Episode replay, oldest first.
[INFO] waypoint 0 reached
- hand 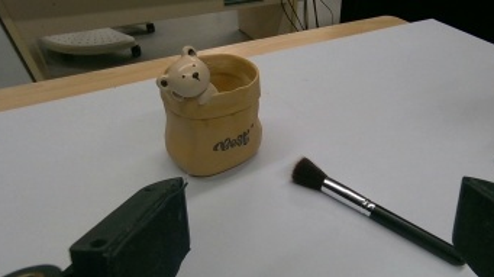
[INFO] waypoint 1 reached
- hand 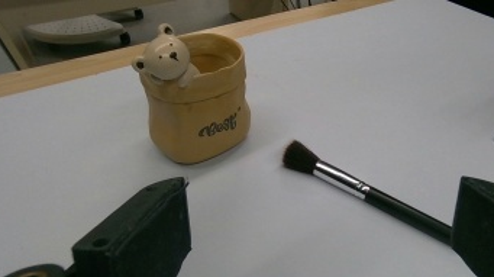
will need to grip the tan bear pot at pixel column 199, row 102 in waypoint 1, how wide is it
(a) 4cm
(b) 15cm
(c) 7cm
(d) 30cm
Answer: c
